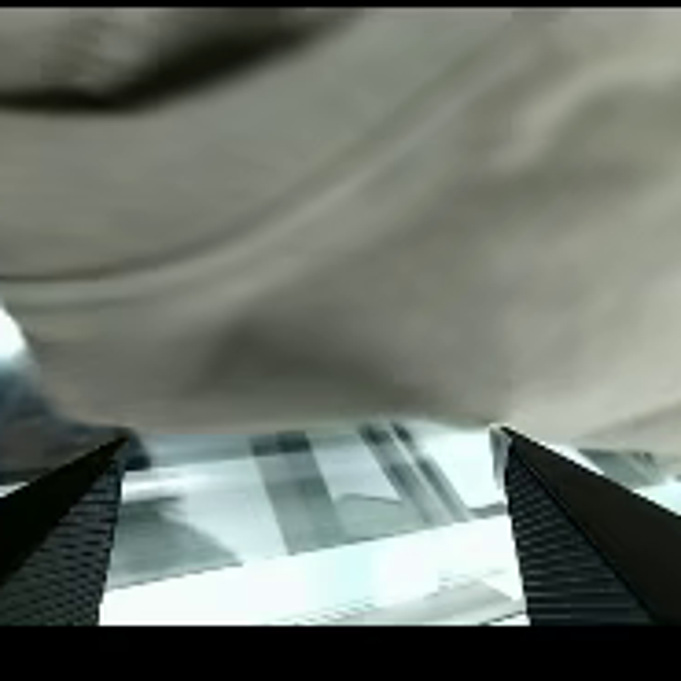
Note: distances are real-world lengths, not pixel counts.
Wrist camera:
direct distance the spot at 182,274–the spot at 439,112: 2.5 inches.
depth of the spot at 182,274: 7.2 inches.
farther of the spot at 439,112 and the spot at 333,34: The spot at 439,112.
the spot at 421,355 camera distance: 9.7 inches.
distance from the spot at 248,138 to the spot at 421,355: 3.9 inches.
